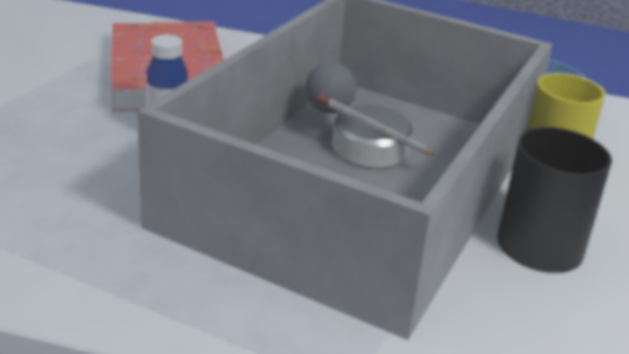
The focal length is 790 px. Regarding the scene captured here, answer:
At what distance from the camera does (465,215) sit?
68.7 centimetres

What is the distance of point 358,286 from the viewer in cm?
62.7

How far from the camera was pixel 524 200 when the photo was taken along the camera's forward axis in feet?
2.254

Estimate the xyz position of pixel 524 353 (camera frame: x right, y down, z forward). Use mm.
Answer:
(164, 136, 625)

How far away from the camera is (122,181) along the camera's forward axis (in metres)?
0.781

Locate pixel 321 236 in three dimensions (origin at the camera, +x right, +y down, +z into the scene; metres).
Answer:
(0.006, 0.045, 0.621)

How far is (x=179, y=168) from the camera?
2.174ft

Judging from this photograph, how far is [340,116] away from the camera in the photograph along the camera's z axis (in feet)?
2.773

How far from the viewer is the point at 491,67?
2.903ft

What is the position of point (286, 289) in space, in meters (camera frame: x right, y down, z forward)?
(-0.022, 0.092, 0.667)

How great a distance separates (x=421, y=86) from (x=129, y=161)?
0.355m

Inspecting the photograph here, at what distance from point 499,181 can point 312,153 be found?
197 mm

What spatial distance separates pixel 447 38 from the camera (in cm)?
89.4

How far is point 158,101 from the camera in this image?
0.672 metres
